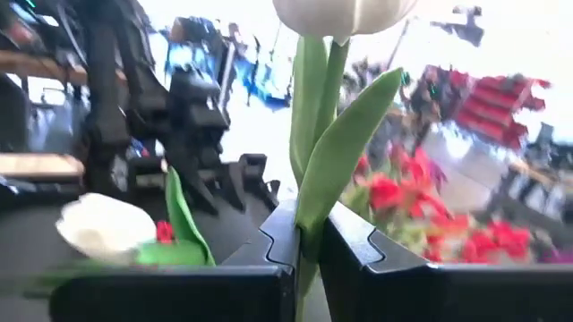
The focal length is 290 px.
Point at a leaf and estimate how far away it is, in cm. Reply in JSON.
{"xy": [338, 148], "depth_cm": 8.6}
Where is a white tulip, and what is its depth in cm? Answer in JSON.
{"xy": [319, 18], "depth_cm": 8.3}
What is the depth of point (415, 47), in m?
3.92
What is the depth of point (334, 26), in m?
0.08
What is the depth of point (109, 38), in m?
0.48
